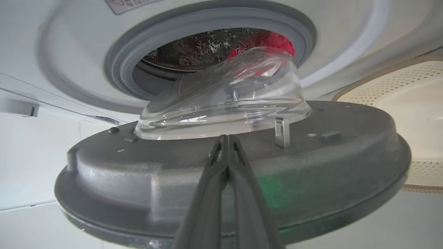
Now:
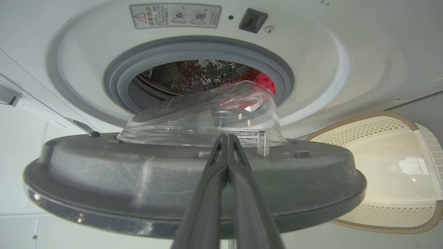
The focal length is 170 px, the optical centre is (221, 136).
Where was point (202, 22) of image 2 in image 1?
out of view
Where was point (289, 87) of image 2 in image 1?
[310, 42]
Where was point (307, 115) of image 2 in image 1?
[335, 70]
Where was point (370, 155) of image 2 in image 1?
[413, 105]
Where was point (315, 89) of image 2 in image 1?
[343, 39]
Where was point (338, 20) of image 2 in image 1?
out of view
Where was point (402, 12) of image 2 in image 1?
out of view
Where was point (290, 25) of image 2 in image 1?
out of view
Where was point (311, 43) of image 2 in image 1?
out of view
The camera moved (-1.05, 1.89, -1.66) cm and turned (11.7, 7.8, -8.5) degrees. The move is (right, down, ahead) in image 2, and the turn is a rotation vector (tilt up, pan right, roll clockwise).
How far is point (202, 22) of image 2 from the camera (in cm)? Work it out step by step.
In image 1: out of view, so can't triangulate
Depth ≈ 15.8 cm
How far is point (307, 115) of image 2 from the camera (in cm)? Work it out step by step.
In image 1: (335, 70)
Lens distortion: small
With the camera's turn undone = (335, 70) rotated by (-11.7, -7.8, 8.5) degrees = (305, 124)
Shift in y = 124 − 115 = 9 px, too small to triangulate
Depth ≈ 33.5 cm
